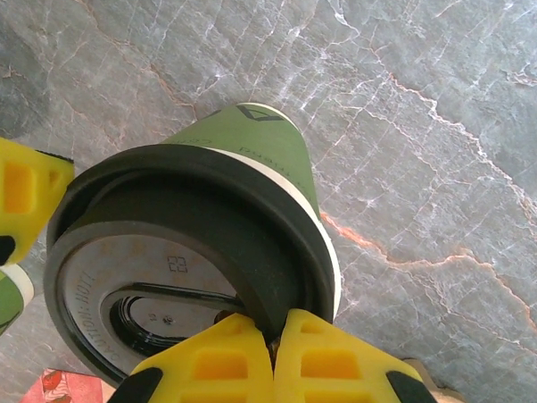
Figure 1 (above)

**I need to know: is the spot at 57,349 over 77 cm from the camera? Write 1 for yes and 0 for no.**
0

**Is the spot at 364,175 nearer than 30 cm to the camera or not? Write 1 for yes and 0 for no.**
1

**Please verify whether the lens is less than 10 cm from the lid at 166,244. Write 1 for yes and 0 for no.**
1

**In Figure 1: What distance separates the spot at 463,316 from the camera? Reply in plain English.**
Depth: 23.0 cm.

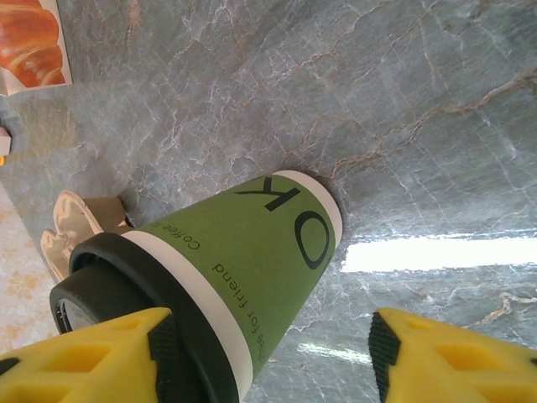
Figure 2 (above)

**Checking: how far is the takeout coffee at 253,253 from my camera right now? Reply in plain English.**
Depth: 12.4 cm.

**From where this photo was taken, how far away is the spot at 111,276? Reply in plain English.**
Close to 10.5 cm.

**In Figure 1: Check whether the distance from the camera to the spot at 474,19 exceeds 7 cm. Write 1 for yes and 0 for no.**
1

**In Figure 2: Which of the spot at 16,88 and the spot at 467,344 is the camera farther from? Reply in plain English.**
My answer is the spot at 16,88.

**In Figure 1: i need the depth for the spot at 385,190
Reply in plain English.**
About 19.9 cm from the camera.

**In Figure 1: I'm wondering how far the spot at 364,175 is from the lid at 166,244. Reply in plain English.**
It comes to 14.2 cm.

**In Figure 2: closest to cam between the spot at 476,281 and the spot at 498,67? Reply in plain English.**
The spot at 498,67 is closer.

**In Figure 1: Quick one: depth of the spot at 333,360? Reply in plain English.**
Somewhere near 7.2 cm.

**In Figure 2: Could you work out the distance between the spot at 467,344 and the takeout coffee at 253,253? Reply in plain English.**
Best guess: 7.4 cm.

